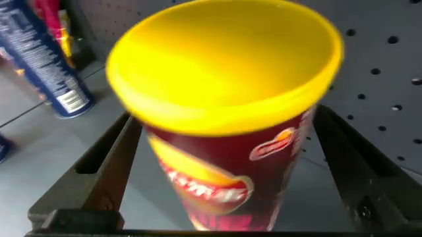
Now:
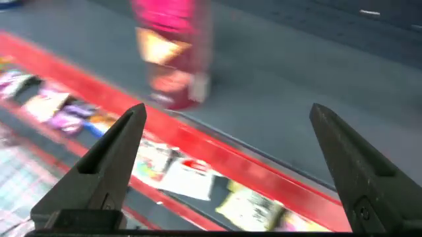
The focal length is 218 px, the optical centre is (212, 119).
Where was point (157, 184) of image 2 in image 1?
out of view
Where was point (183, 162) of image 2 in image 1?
out of view
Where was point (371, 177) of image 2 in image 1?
on the gripper
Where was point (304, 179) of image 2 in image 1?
out of view
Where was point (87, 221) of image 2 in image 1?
on the gripper
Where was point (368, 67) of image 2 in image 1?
out of view
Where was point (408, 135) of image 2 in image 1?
out of view
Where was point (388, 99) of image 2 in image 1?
out of view
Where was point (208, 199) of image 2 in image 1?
out of view
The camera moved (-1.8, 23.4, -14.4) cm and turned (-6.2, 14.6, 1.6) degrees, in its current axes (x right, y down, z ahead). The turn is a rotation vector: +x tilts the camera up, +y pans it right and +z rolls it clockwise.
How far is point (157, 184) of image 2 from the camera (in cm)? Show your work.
Same point in image 1: out of view, so can't triangulate
Estimated depth ~ 61.9 cm
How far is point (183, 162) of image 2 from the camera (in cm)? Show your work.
Same point in image 1: out of view, so can't triangulate
Estimated depth ~ 63.4 cm
